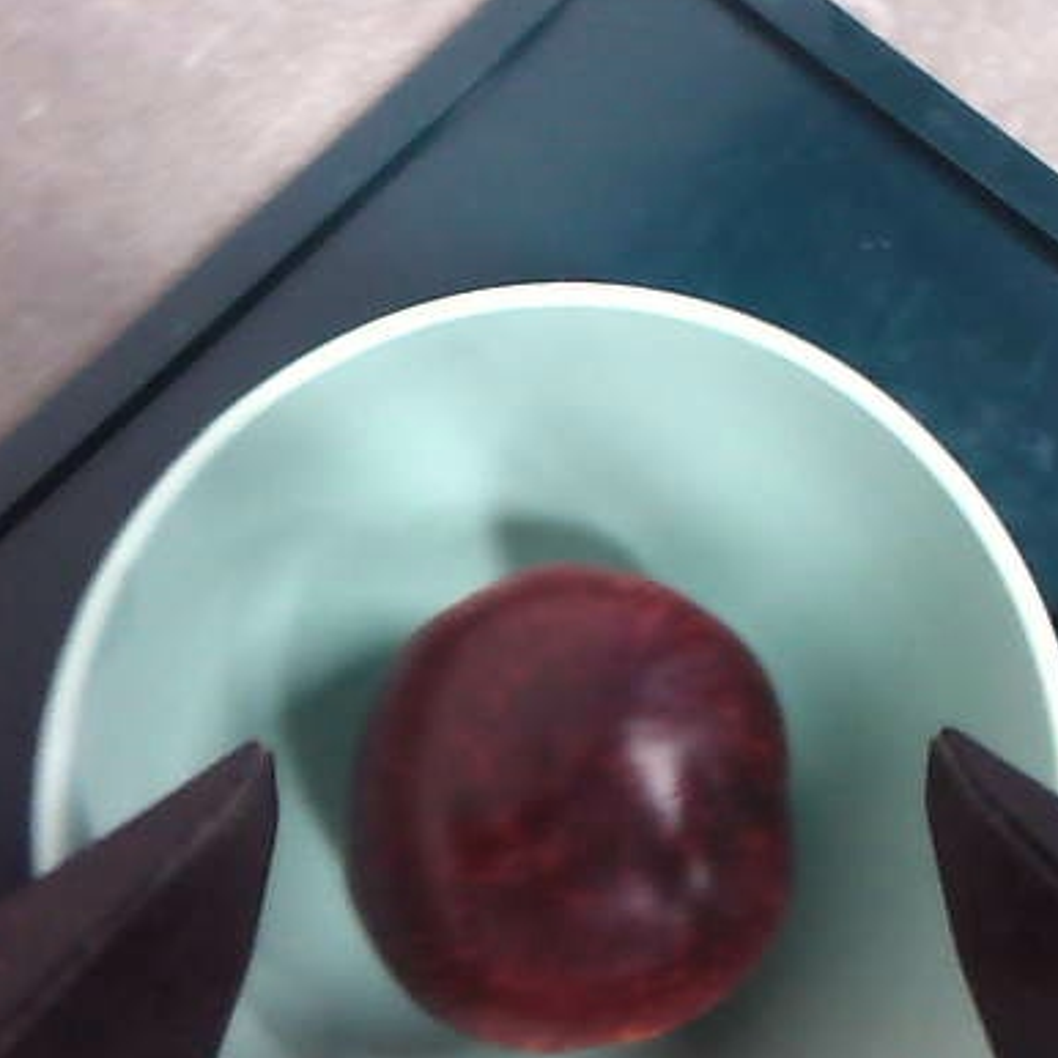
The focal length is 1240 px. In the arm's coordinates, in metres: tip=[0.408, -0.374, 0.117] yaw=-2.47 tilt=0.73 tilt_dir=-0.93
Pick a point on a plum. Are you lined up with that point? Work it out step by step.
Plum: at (574, 807)
Where the gripper would land if it went straight down: (609, 807)
Error right in the image ~ -0.005 m
Error up in the image ~ 0.000 m
Image right, in the arm's axes = (cos(yaw), sin(yaw)) = (cos(-2.47), sin(-2.47)) = (-0.783, -0.622)
Image up, in the arm's axes = (-sin(yaw), cos(yaw)) = (0.622, -0.783)
Move = error right * image right + error up * image up = -0.005 * (-0.783, -0.622) + 0.000 * (0.622, -0.783) = (0.004, 0.003) m
Goal = tip + move = (0.408, -0.374) + (0.004, 0.003) = (0.412, -0.371) m
Length of the move = sqrt(0.004**2 + 0.003**2) = 0.005 m
Lined up (within 0.02 m)? 0.005 < 0.02, so yes
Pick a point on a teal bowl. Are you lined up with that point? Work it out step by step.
Teal bowl: at (300, 502)
Where the gripper would land if it went straight down: (609, 807)
Error right in the image ~ -0.044 m
Error up in the image ~ 0.043 m
Image right, in the arm's axes = (cos(yaw), sin(yaw)) = (cos(-2.47), sin(-2.47)) = (-0.783, -0.622)
Image up, in the arm's axes = (-sin(yaw), cos(yaw)) = (0.622, -0.783)
Move = error right * image right + error up * image up = -0.044 * (-0.783, -0.622) + 0.043 * (0.622, -0.783) = (0.061, -0.006) m
Goal = tip + move = (0.408, -0.374) + (0.061, -0.006) = (0.469, -0.380) m
Length of the move = sqrt(0.061**2 + (-0.006)**2) = 0.061 m
Lined up (within 0.02 m)? 0.061 >= 0.02, so no
